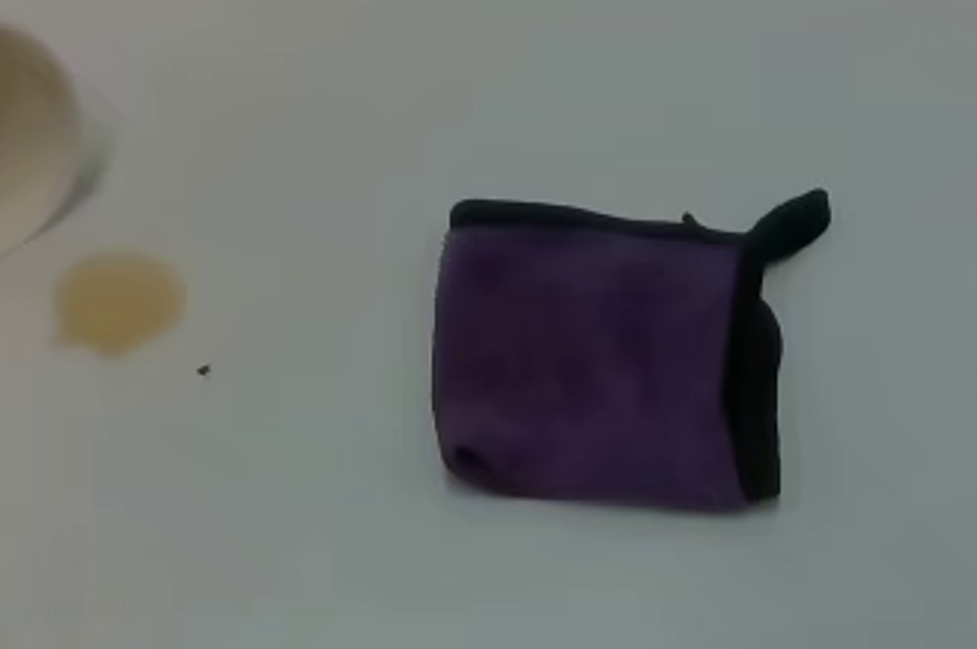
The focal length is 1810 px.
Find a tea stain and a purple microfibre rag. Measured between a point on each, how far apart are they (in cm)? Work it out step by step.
Tea stain: at (117, 299), depth: about 60.5 cm
Purple microfibre rag: at (609, 352), depth: about 57.2 cm
Difference across the image: about 16.5 cm
Depth difference = 60.5 - 57.2 = 3.3 cm
Straight-line distance = sqrt(difference across the image^2 + depth difference^2) = sqrt(16.5^2 + 3.3^2) = 16.8 cm
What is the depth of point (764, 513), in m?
0.57
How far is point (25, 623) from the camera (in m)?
0.54
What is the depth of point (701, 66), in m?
0.67
